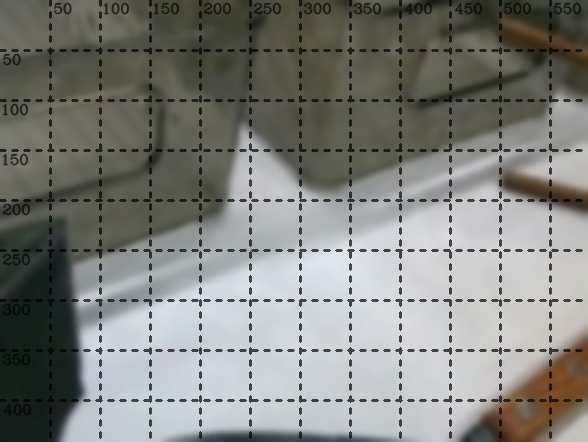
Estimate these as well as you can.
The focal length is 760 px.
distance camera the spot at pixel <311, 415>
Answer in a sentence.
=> In camera coordinates, the spot at pixel <311, 415> has a depth of 0.212 m.
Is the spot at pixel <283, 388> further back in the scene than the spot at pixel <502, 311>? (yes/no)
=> no
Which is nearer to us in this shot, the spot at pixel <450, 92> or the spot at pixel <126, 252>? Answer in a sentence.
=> Of the two, the spot at pixel <450, 92> and the spot at pixel <126, 252>, the one nearest the camera is the spot at pixel <126, 252>.
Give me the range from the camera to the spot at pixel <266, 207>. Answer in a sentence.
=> The camera is separated from the spot at pixel <266, 207> by 0.276 m.
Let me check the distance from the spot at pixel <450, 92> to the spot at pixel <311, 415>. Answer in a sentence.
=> Between the spot at pixel <450, 92> and the spot at pixel <311, 415>, the distance is 0.150 m.
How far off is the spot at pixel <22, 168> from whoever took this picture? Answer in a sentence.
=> The distance between the lens and the spot at pixel <22, 168> is 0.262 m.
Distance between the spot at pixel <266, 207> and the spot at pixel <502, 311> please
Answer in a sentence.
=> The distance from the spot at pixel <266, 207> to the spot at pixel <502, 311> is 0.091 m.
